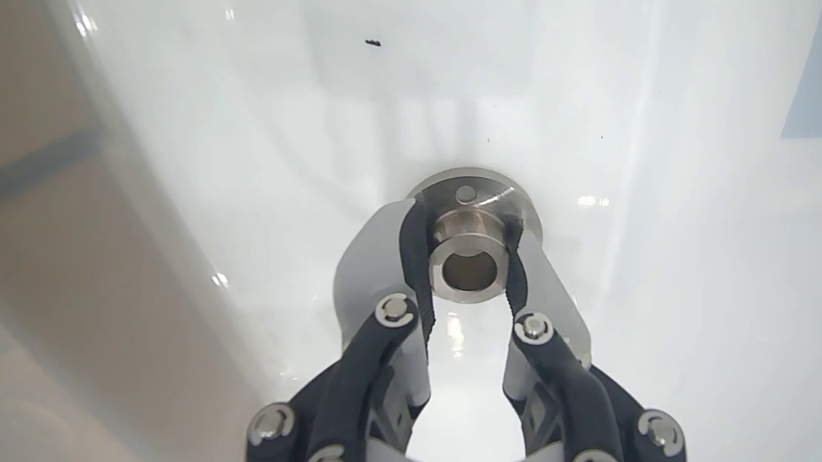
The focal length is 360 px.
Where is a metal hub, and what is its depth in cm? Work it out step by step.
Position in the image: (470, 207)
Opposite edges: (463, 168), (496, 294)
Span in pixels = sqrt((496 - 463)^2 + (294 - 168)^2) = 130 px
True span: about 4.9 cm
Distance from the camera = focal length * true span / span in pixels = 360 * 4.9 / 130 = 13.6 cm
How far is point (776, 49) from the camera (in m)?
0.109
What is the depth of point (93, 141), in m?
0.107
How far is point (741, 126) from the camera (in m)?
0.123
